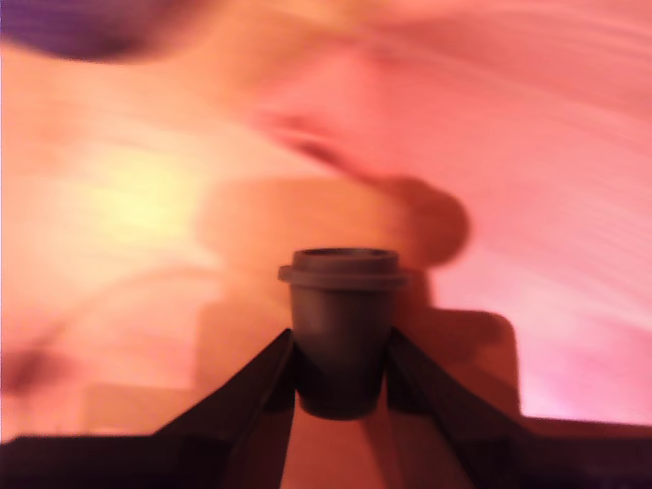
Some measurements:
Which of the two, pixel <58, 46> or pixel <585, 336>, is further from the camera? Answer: pixel <58, 46>
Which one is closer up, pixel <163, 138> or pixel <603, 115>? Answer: pixel <603, 115>
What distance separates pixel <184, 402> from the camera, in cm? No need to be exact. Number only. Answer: 16
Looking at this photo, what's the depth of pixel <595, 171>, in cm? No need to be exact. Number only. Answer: 14
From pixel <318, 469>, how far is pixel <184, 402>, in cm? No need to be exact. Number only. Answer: 5
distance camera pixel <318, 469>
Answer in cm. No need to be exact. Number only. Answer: 14
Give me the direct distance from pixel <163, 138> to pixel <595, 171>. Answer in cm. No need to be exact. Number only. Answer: 15
